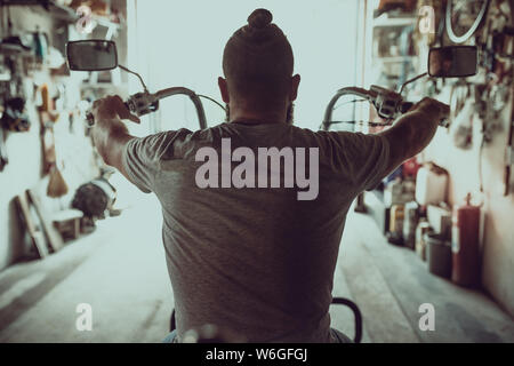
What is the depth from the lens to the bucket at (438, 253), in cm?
363.9
